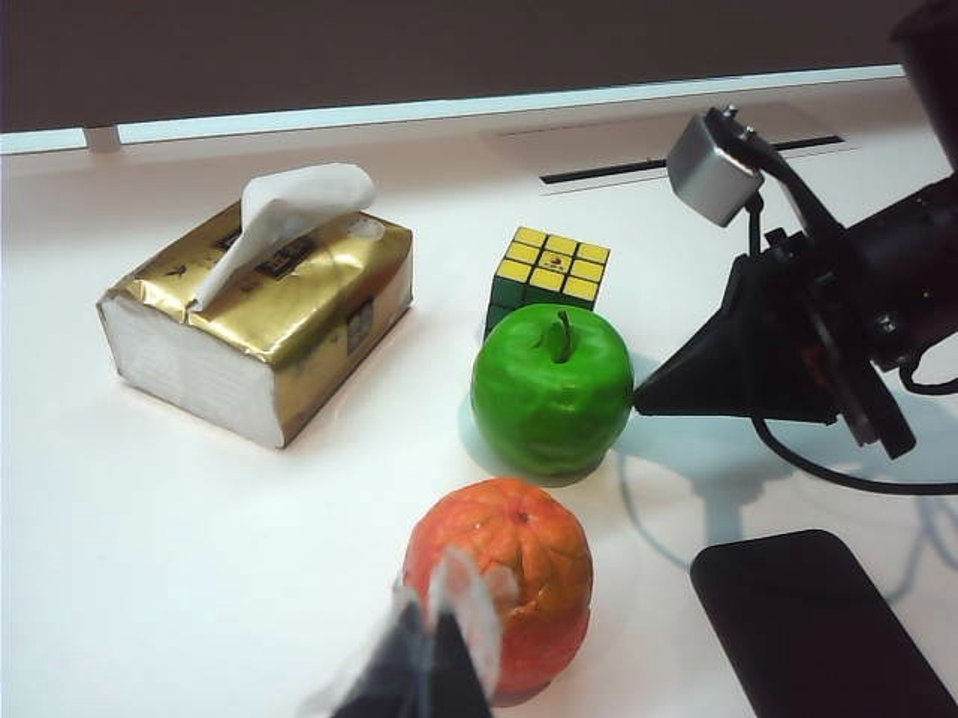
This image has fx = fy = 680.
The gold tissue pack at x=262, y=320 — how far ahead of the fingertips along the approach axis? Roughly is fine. 0.22 m ahead.
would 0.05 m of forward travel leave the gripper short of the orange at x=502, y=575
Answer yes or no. yes
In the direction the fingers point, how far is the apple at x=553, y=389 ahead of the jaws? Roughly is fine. 0.19 m in the pointing direction.
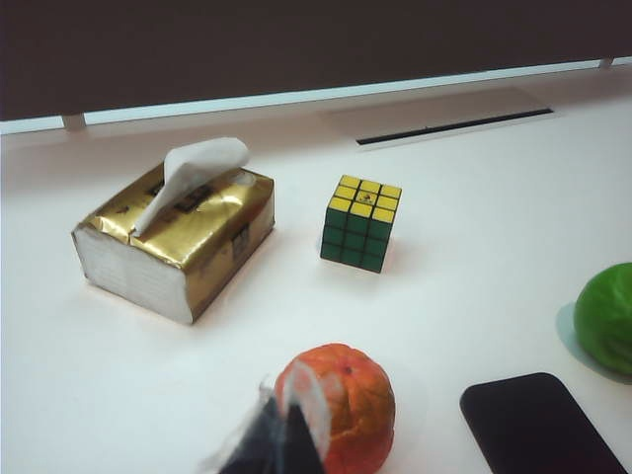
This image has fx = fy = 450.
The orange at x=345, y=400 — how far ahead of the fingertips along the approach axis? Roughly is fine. 0.10 m ahead.
